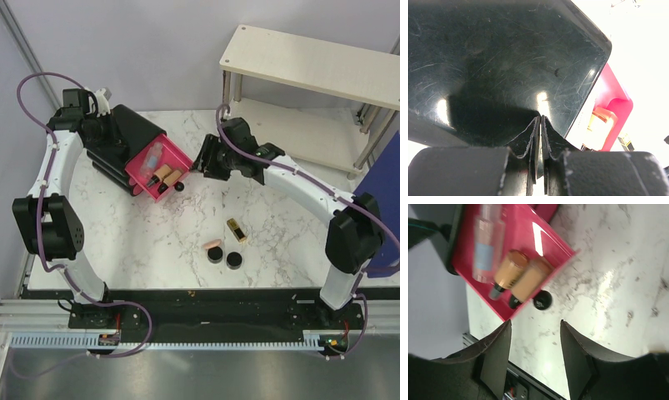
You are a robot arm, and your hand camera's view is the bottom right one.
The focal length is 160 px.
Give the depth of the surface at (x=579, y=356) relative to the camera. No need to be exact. Roughly 0.08 m.
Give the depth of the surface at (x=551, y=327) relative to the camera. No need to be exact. Roughly 0.38 m.
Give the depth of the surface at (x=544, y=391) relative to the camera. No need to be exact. Roughly 0.45 m.
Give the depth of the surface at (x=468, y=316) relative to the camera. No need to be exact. Roughly 0.69 m.
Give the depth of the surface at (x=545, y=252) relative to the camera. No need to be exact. Roughly 0.22 m.
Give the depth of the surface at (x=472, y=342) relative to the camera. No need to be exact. Roughly 0.67 m.
